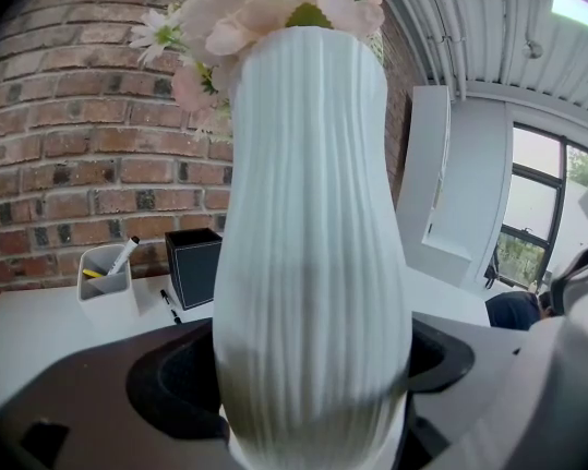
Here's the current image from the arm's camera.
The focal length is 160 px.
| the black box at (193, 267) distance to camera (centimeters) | 24.3 |
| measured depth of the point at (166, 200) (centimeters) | 30.0 |
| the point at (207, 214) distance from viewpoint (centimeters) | 36.9 |
